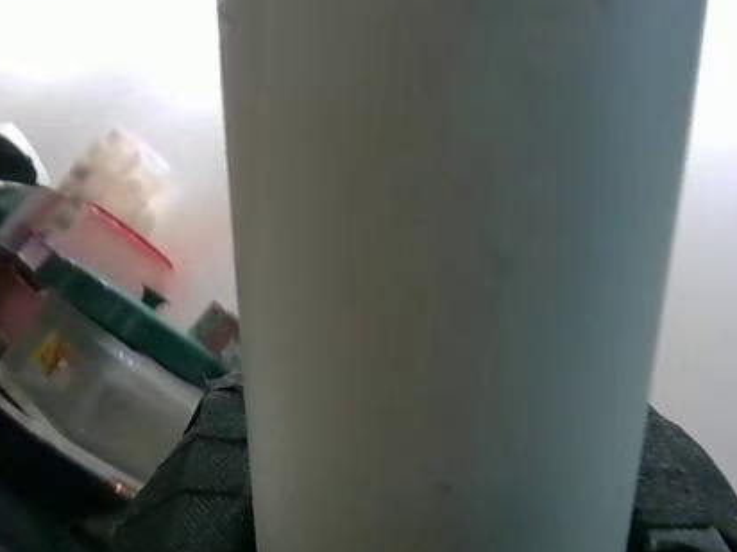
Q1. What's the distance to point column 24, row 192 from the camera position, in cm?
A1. Depth: 107.8 centimetres.

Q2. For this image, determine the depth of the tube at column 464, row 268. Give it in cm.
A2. Maybe 5.5 centimetres.

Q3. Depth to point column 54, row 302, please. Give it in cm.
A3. It's about 94.2 centimetres away.

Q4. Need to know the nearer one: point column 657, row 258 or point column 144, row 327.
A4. Point column 657, row 258 is nearer the lens.

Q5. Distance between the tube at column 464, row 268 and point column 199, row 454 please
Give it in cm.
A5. Straight line: 3.5 centimetres.

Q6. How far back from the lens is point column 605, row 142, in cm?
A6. Point column 605, row 142 sits about 5.5 centimetres away.

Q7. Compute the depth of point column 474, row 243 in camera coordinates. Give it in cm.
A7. Estimated at 5.5 centimetres.

